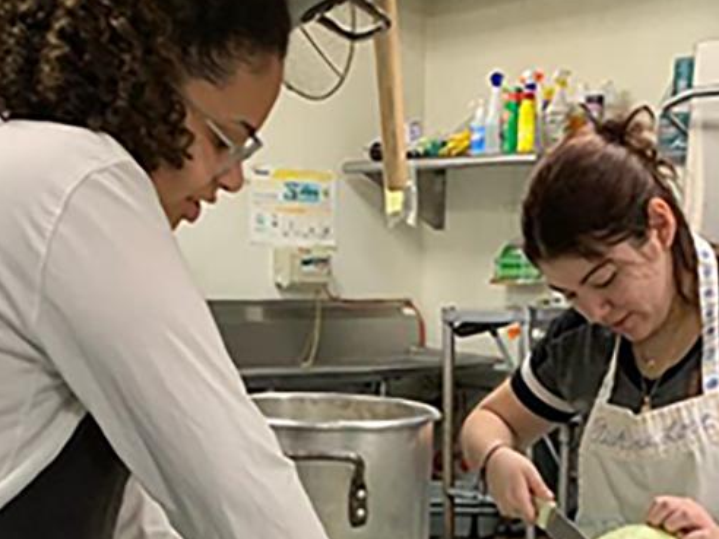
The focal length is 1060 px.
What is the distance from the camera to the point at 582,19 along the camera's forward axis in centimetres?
397

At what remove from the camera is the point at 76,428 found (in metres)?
0.78

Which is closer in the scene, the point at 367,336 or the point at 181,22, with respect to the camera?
the point at 181,22

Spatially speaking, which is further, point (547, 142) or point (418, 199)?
point (418, 199)

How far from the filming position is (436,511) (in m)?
3.80

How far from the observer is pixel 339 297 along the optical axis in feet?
15.0

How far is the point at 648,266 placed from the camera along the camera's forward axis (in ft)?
4.30

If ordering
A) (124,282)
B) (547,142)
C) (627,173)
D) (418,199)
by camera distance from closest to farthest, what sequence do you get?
1. (124,282)
2. (627,173)
3. (547,142)
4. (418,199)

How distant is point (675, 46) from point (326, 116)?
60.0 inches

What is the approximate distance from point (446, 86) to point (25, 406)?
13.2ft

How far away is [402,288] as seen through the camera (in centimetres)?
473

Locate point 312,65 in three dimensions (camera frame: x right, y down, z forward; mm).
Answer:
(-67, -292, 1546)

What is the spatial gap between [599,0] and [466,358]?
4.65 ft

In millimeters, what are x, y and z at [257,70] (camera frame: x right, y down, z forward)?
(-81, -159, 867)

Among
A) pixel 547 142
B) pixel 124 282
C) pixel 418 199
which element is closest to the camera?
pixel 124 282

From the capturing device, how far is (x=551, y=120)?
378cm

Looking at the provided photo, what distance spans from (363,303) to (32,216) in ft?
12.1

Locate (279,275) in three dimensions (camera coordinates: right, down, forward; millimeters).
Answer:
(-327, 26, 4421)

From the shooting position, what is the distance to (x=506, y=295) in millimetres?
4291

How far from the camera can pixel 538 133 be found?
3.82 m

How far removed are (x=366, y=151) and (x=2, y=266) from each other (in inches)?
154

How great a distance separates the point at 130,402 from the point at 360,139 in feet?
12.9
